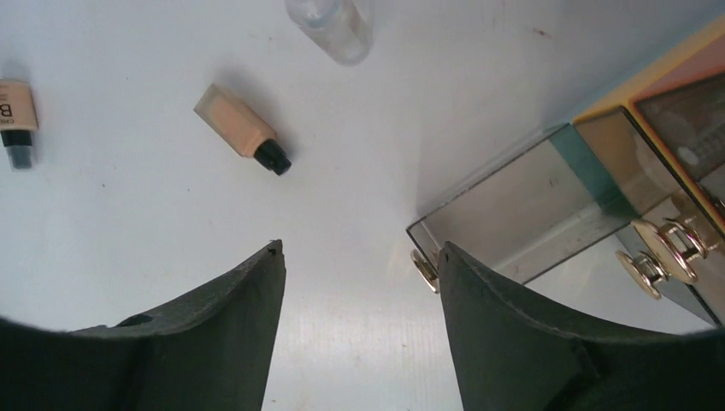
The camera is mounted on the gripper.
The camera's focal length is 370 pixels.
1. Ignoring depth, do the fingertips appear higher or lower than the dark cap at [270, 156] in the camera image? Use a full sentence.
In the camera image, the fingertips appear lower than the dark cap at [270, 156].
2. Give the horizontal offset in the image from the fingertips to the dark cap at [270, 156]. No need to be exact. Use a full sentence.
The TCP must translate sideways to align with the dark cap at [270, 156], by 8 cm left.
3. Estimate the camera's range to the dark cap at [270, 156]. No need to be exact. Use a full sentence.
From where the picture was taken, the dark cap at [270, 156] is about 32 cm away.
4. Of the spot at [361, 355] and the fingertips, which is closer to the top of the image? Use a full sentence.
The fingertips are closer to the top edge than the spot at [361, 355].
